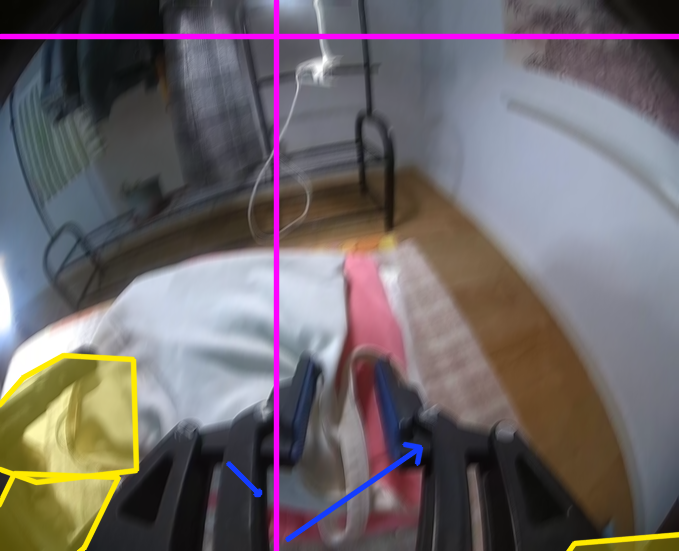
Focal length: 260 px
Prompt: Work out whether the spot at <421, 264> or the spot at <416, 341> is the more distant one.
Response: Probably the spot at <421, 264>.

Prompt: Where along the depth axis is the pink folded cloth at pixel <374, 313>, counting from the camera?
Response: That's 14.6 centimetres.

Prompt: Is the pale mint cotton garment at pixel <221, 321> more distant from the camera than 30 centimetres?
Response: No.

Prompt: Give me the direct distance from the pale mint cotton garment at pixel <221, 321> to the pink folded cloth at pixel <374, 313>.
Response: 8.8 centimetres

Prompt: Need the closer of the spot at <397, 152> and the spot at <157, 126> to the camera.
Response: That's the spot at <157, 126>.

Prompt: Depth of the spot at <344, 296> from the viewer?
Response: That's 14.3 centimetres.

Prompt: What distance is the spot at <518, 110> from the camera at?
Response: Close to 46.5 centimetres.

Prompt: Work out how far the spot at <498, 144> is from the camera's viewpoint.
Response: Depth: 61.6 centimetres.

